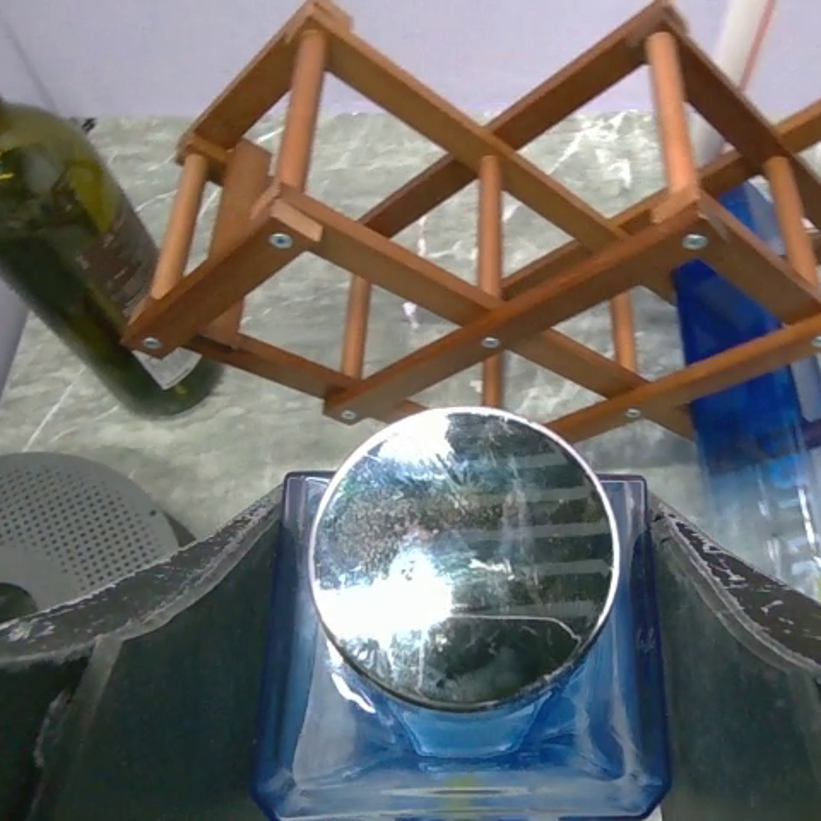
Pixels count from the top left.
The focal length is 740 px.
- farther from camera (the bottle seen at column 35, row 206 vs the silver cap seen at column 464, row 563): bottle
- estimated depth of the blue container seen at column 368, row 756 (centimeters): 11.0
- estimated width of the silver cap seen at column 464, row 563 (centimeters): 4.3
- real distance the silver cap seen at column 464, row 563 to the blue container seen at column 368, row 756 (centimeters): 3.4
